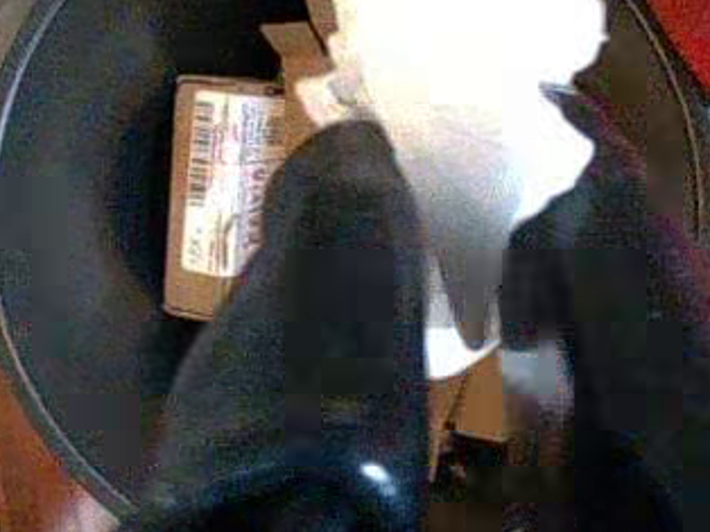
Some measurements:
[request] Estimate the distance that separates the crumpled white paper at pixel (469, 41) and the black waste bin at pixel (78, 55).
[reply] Approx. 0.358 meters.
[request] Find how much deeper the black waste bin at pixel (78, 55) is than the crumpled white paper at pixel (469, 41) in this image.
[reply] Approx. 0.326 meters.
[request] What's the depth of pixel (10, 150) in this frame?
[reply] Approx. 0.382 meters.
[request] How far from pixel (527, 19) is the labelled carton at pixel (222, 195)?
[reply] Approx. 0.434 meters.
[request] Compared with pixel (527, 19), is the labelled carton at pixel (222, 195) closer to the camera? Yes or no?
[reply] No.
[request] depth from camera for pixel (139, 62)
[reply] Approx. 0.448 meters.
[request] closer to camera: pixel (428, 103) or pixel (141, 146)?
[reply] Pixel (428, 103).
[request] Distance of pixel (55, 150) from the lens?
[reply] Approx. 0.417 meters.
